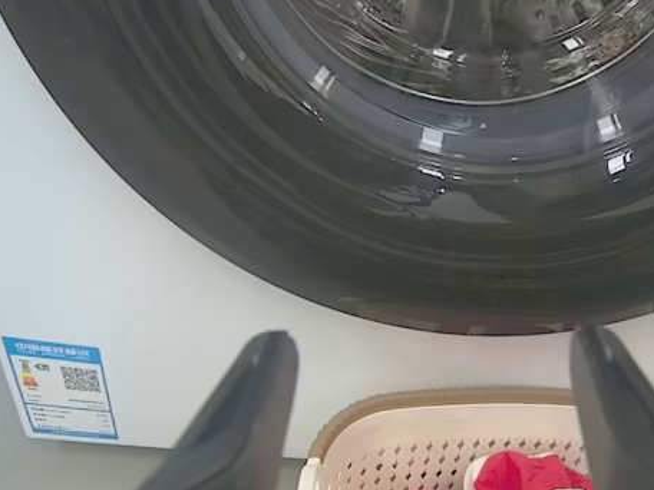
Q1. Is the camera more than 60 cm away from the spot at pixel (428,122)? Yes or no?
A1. no

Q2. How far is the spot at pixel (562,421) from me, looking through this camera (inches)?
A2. Its depth is about 20 in.

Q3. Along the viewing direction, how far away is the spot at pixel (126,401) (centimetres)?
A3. About 55 cm from the camera.

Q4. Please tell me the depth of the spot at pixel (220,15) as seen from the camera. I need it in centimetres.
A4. It's roughly 35 cm from the lens.

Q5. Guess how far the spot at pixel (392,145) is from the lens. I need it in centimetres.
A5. I'd say 39 cm.

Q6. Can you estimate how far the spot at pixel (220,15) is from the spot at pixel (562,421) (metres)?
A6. My estimate is 0.36 m.

